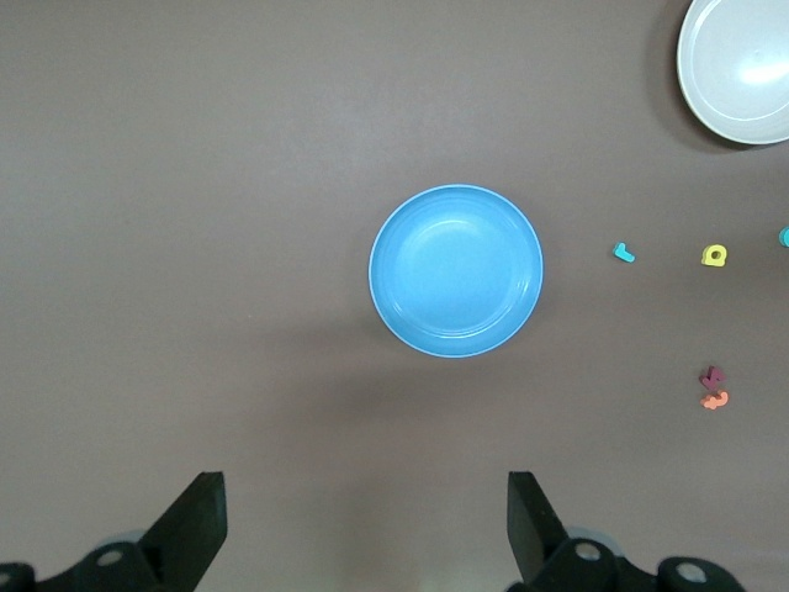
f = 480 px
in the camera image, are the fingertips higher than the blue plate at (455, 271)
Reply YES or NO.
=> NO.
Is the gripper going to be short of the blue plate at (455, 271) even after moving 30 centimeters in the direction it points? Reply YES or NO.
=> YES
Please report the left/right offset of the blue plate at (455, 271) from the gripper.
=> Something like 7.6 centimeters right.
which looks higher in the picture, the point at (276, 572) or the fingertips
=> In the picture, the fingertips appear higher than the point at (276, 572).
